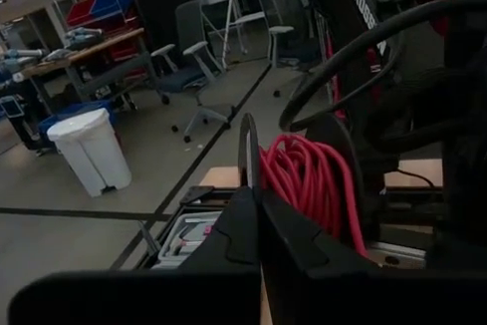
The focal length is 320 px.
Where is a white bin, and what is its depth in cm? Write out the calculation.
Location: (82, 136)
Opposite edges: (75, 116), (102, 188)
Apparent span = √((102 - 75)² + (188 - 116)²) = 77 px
Physical span ≈ 60.7 cm
Depth = focal length · physical span / apparent span = 320 · 60.7 / 77 = 252.3 cm
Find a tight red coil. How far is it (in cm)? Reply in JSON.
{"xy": [299, 176], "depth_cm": 12.5}
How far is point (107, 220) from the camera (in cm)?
226.6
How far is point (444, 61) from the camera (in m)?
0.19
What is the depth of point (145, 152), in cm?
312.0
